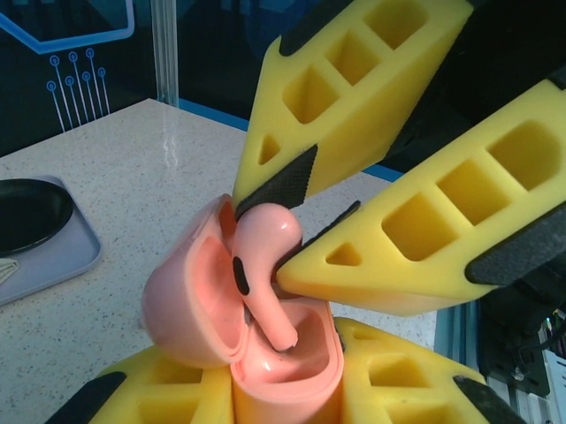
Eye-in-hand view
pixel of the pink earbud - (x=264, y=239)
direct distance the open pink charging case at pixel (x=301, y=361)–point (x=326, y=149) - 4 centimetres.
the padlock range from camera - Not visible.
point (x=453, y=307) distance from lens - 46 centimetres.
